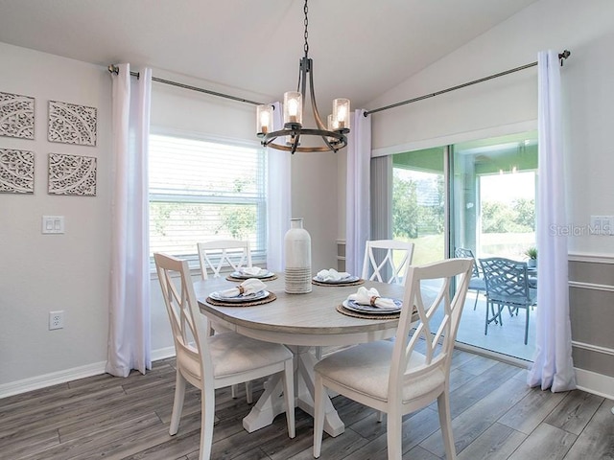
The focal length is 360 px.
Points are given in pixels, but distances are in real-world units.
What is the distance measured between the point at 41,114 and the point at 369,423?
9.73 feet

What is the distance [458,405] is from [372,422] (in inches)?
23.8

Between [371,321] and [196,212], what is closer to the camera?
[371,321]

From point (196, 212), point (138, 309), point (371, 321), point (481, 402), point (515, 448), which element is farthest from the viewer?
point (196, 212)

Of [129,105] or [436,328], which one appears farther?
[436,328]

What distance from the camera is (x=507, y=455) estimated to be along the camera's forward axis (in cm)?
180

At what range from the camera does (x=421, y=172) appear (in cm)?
365

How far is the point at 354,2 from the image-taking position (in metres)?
2.58

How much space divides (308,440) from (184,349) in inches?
32.0

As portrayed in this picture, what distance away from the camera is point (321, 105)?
154 inches

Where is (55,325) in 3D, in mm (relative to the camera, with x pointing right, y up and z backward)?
(-1806, -685, -2604)

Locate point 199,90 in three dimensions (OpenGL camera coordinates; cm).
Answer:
(-93, 120, -312)

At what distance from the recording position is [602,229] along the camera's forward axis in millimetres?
2463

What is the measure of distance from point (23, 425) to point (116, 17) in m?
2.54

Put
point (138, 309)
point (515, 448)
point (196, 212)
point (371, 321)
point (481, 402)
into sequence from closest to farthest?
point (371, 321) < point (515, 448) < point (481, 402) < point (138, 309) < point (196, 212)

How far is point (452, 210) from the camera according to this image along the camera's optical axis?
3.44 meters

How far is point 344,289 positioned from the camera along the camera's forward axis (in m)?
2.21

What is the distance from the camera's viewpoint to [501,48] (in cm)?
294

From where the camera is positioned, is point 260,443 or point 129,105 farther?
point 129,105

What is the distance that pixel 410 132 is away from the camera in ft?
11.8

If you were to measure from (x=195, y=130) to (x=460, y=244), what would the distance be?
2.64 meters

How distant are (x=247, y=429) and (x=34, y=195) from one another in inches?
83.8

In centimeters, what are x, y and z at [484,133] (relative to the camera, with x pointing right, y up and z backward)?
(148, 81, -304)
